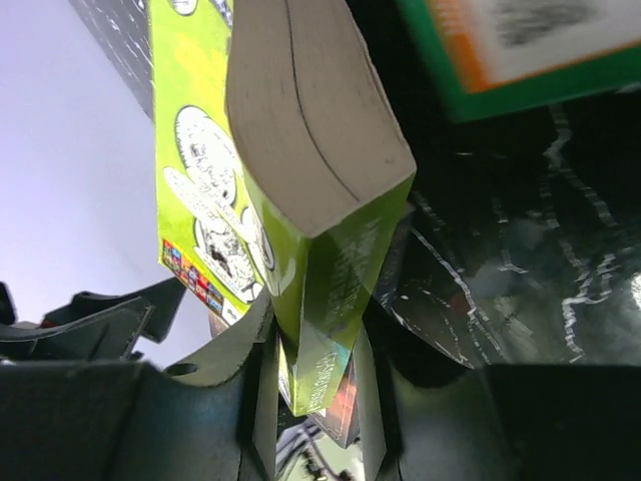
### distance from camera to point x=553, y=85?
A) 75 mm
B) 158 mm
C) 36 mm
A) 75 mm

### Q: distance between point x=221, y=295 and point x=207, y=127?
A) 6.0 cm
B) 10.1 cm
B) 10.1 cm

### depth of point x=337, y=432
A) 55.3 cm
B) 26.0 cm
B) 26.0 cm

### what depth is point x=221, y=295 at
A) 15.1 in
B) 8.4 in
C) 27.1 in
B) 8.4 in

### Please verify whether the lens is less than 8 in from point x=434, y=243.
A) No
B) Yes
B) Yes

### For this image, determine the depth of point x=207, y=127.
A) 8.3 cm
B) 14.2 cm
B) 14.2 cm

